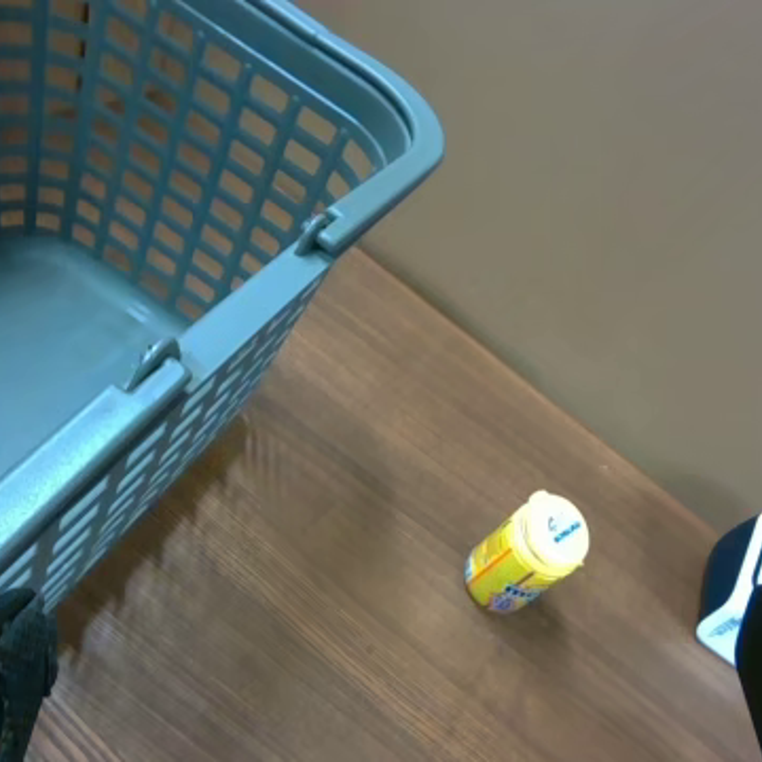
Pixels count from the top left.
* **the yellow can L/R:** right
* **end effector to the yellow can axial:** 30.2 centimetres
